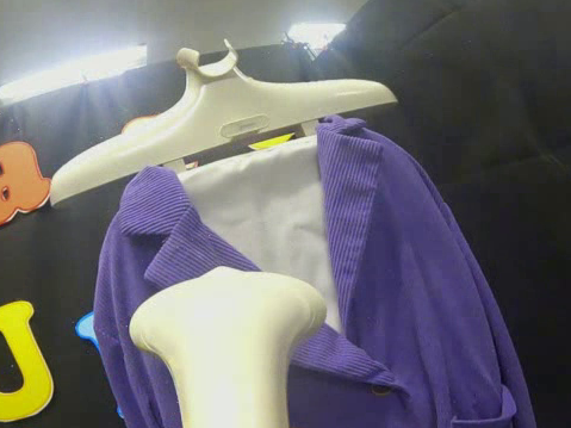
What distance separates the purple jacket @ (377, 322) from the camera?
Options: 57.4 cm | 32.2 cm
32.2 cm

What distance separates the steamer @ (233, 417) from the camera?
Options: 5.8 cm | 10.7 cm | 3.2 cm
10.7 cm

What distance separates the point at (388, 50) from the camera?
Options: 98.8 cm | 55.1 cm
98.8 cm

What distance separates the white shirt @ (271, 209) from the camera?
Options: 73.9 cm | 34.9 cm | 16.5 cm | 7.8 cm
34.9 cm

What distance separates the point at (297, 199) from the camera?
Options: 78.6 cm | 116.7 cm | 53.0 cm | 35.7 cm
35.7 cm

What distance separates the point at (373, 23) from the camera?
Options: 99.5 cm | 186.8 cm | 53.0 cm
99.5 cm

